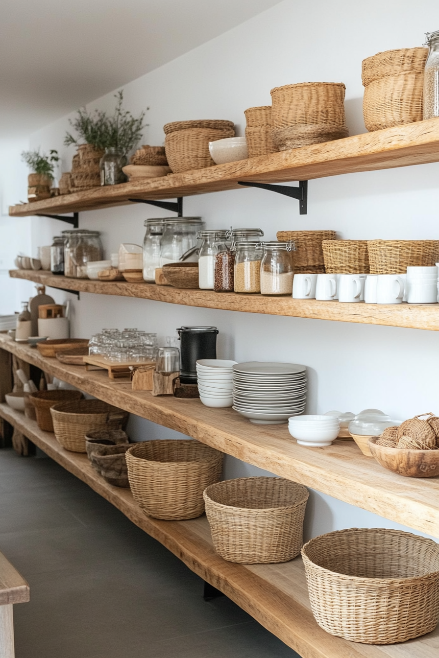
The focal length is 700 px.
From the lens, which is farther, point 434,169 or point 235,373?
point 235,373

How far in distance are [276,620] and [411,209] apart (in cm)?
126

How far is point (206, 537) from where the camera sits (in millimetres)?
2652

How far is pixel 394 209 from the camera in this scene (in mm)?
2127

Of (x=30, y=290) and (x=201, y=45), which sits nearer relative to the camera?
(x=201, y=45)

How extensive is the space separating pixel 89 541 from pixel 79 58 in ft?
7.72

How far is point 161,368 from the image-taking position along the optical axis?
3.13 metres

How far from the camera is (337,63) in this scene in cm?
233

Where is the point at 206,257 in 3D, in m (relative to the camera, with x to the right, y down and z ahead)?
(-0.05, -0.27, 2.67)

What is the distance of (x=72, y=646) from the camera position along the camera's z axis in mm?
2422

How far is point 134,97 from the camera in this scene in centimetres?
387

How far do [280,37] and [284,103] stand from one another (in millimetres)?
633

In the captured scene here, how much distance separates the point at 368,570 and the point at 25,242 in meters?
5.40

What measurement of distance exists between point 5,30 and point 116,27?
50 centimetres

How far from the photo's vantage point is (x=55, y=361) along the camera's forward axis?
4.14 meters

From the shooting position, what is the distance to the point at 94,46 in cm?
321

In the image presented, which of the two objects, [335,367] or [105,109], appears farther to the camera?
[105,109]

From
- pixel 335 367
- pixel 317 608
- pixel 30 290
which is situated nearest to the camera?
pixel 317 608

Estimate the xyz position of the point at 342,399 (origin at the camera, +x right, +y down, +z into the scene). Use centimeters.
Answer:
(42, 24, 241)

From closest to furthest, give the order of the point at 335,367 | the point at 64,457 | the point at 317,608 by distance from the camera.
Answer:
the point at 317,608
the point at 335,367
the point at 64,457

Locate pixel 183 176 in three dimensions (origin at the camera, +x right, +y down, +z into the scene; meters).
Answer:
(-0.14, -0.59, 2.71)

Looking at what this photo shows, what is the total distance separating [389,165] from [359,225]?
265 mm

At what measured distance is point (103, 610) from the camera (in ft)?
8.77
